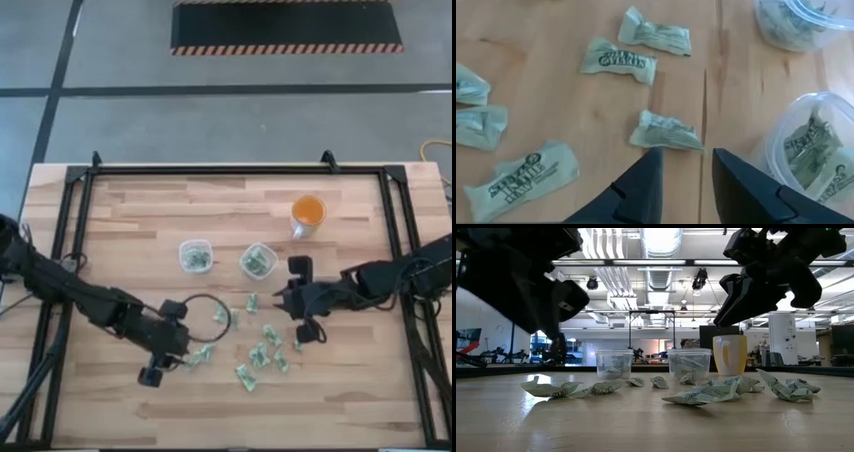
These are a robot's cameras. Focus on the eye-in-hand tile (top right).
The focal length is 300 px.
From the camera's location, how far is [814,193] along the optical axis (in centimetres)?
19.0

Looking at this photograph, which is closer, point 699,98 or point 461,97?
point 461,97

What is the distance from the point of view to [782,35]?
0.265 m

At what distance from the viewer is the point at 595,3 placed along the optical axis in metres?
0.242

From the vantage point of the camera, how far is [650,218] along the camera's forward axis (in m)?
0.065

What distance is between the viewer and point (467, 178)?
16.7 centimetres

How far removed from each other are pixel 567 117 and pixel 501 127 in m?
0.039

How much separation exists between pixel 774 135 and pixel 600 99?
0.117 m

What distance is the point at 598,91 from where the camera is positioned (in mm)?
211

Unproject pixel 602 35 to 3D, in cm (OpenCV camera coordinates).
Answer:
(-4.1, -5.9, 23.1)

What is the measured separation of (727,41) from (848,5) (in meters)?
0.115

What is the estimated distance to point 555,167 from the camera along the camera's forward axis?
0.578 ft

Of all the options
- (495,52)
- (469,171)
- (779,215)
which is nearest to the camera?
(779,215)

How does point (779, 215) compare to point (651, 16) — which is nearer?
point (779, 215)

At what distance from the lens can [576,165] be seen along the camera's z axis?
18.3 cm

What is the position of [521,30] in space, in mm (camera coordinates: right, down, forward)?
(-94, -58, 213)

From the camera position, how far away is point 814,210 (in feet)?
0.207

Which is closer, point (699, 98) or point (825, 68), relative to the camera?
point (699, 98)

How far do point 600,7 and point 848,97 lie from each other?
0.248 metres

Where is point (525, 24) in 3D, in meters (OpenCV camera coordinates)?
(-0.092, -0.062, 0.216)

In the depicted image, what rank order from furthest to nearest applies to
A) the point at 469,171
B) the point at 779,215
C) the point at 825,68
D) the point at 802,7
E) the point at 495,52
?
1. the point at 825,68
2. the point at 802,7
3. the point at 495,52
4. the point at 469,171
5. the point at 779,215

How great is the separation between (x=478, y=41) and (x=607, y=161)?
0.385 feet

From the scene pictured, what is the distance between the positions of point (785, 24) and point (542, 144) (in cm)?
21.7
